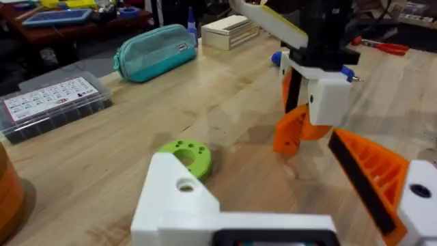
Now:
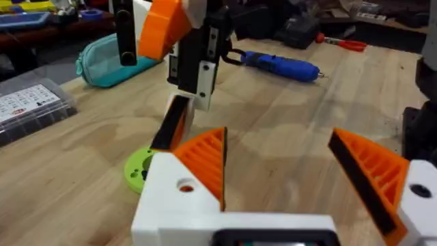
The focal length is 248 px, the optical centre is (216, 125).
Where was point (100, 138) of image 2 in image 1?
[132, 130]
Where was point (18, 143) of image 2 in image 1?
[60, 130]
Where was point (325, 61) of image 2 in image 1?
[361, 65]
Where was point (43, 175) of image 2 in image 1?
[80, 161]
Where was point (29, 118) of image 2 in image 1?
[71, 108]
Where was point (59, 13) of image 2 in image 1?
[100, 10]
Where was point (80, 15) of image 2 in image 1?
[119, 12]
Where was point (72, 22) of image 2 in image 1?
[111, 19]
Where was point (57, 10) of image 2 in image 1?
[97, 7]
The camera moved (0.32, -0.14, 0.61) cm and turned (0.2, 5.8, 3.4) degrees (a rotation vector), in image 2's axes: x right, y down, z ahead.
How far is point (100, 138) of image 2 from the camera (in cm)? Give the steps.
Same point in image 1: (132, 130)
Lens distortion: small
Without the rotation = (132, 130) rotated by (-0.2, -5.8, -3.4) degrees = (103, 137)
Disparity in x = 103 - 100 = 3 px, too small to triangulate
Estimated depth ≈ 44.1 cm
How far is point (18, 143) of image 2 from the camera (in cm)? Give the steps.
Same point in image 1: (60, 130)
Lens distortion: small
Without the rotation = (60, 130) rotated by (-0.2, -5.8, -3.4) degrees = (23, 142)
Disparity in x = 23 - 18 = 5 px, too small to triangulate
Estimated depth ≈ 42.9 cm
